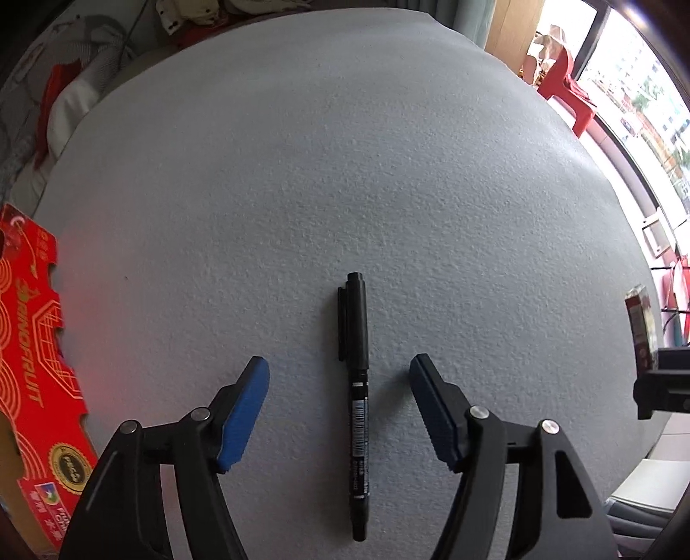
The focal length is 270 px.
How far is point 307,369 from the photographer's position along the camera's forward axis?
117 millimetres

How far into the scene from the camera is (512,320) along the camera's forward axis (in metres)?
0.121

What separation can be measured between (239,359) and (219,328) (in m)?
0.019

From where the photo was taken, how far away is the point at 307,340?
4.75 inches

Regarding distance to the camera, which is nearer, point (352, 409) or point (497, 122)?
point (352, 409)

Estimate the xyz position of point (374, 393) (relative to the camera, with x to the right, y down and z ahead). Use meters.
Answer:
(0.016, 0.045, 0.114)

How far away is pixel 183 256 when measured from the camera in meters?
0.134

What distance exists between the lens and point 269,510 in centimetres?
9.7

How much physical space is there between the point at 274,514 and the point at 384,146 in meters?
0.224

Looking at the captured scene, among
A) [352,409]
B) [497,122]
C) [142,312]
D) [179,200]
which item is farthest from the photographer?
[497,122]

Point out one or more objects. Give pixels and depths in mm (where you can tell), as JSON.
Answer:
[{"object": "black marker pen", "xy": [357, 388], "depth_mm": 107}, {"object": "red plastic chair", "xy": [569, 91]}, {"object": "box", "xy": [643, 328]}, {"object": "red printed carton", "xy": [35, 379]}, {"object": "grey felt-covered table", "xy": [345, 172], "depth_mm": 147}]

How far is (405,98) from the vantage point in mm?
171

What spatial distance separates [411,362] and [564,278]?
0.409ft

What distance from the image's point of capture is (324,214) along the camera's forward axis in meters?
0.139

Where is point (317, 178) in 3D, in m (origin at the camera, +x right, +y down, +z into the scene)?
(-0.013, -0.068, 0.146)

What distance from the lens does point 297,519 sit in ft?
0.313

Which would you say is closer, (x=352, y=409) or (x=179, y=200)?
(x=352, y=409)

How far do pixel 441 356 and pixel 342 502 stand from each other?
8.7 cm
